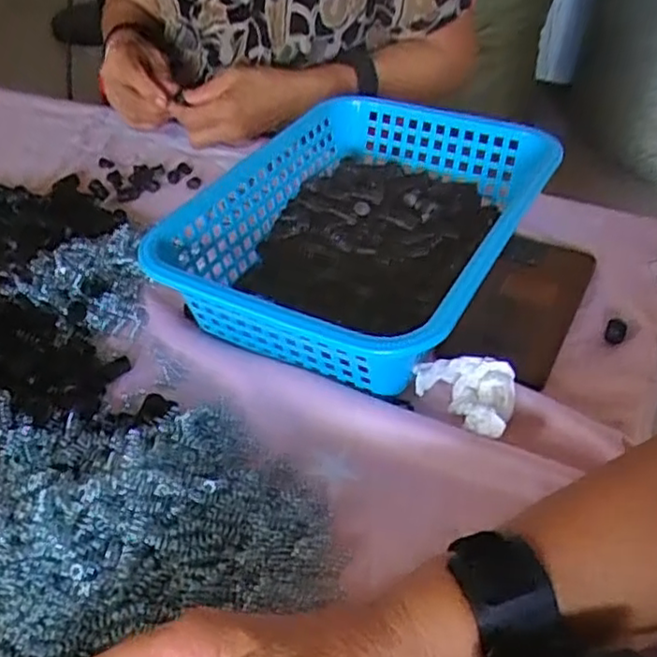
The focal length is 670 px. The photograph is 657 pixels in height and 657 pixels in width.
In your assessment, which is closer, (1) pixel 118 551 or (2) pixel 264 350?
(1) pixel 118 551

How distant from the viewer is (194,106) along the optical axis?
70.2 cm

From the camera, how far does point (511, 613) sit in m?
0.281

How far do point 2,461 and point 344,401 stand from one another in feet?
0.683

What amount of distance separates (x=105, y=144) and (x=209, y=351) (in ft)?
1.238

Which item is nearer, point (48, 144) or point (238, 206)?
point (238, 206)

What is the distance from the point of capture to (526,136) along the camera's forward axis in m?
0.565

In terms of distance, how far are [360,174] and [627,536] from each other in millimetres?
371

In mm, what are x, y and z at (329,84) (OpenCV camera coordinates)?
(2, -265, 729)

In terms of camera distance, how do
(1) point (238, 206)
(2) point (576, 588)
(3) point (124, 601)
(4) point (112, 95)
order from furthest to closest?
1. (4) point (112, 95)
2. (1) point (238, 206)
3. (3) point (124, 601)
4. (2) point (576, 588)

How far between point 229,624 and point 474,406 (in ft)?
0.691

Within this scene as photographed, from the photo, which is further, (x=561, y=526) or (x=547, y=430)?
(x=547, y=430)

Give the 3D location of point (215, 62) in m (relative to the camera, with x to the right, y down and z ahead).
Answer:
(-0.134, -0.317, 0.796)

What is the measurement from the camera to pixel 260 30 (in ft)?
2.418

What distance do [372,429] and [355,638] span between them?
164 millimetres

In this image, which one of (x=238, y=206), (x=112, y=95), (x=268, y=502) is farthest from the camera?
(x=112, y=95)

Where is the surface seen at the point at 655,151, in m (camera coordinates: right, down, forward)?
(0.755, -0.409, 1.545)

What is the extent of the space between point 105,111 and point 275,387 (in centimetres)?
49.5

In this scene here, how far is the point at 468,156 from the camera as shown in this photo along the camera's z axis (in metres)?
0.599

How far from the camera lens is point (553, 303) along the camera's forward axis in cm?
52.6

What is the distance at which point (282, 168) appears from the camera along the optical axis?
55.6 centimetres

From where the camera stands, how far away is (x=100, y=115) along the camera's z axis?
0.779 m

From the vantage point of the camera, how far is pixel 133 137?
74.0cm
